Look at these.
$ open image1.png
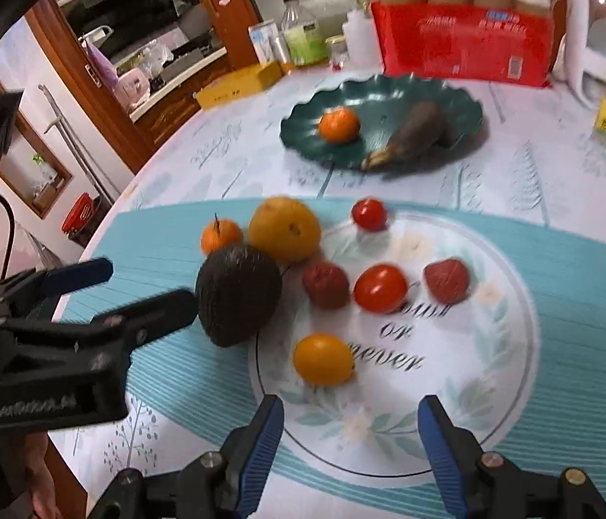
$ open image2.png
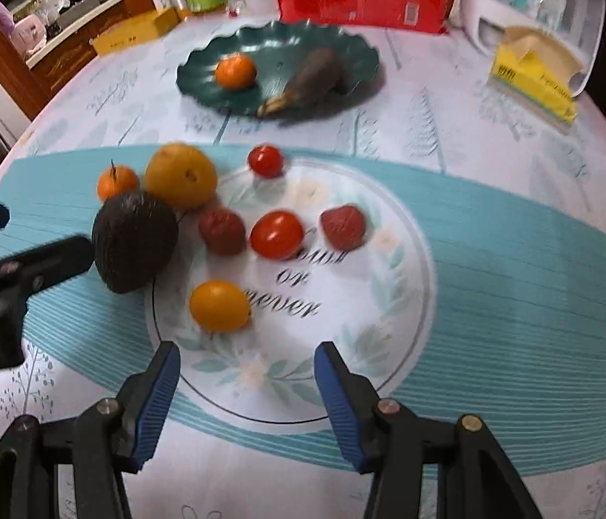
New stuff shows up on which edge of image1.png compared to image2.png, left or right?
left
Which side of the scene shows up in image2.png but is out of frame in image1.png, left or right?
right
